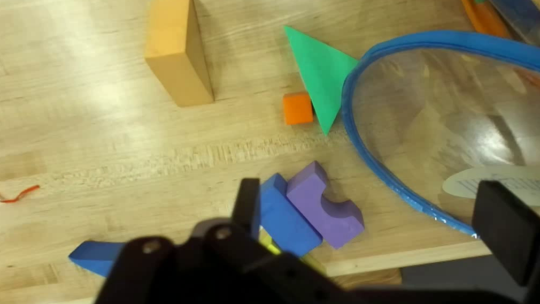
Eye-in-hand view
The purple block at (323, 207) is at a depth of 372mm.
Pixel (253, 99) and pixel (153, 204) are 163mm apart.
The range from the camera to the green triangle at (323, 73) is 336mm.
